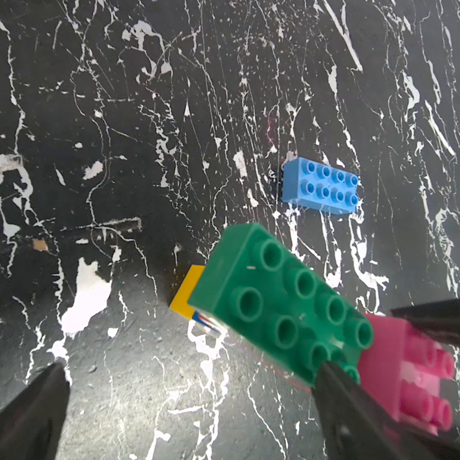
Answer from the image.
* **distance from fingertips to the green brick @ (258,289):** 1.3 inches
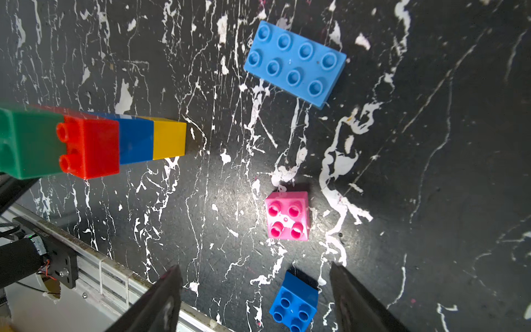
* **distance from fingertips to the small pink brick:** 2.2 inches
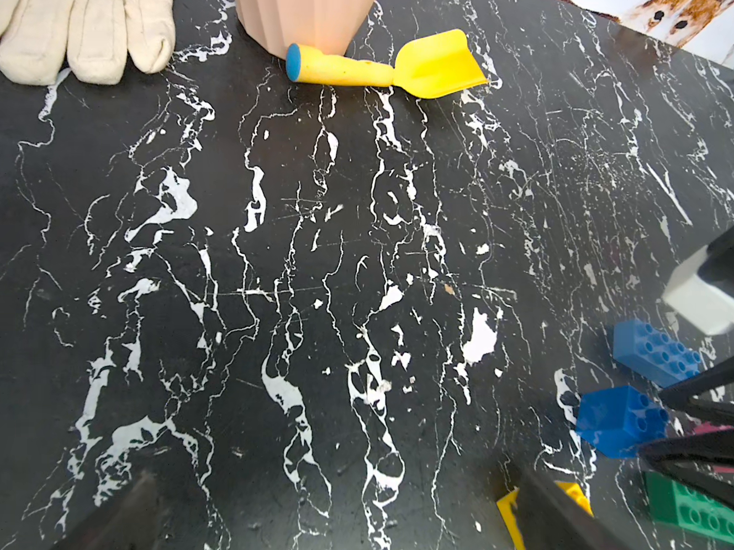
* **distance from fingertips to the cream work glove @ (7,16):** 13.7 inches
